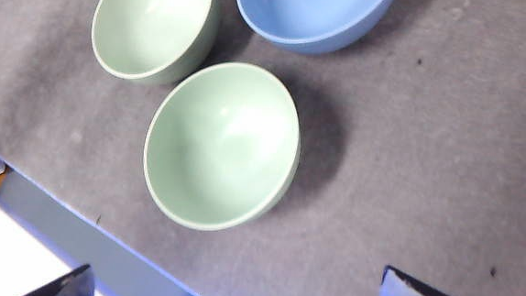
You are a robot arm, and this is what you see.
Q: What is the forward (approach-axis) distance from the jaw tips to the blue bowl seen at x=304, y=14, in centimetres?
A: roughly 29.9 centimetres
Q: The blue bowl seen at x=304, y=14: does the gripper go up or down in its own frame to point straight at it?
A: up
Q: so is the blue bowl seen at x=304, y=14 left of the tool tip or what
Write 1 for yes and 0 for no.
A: 0
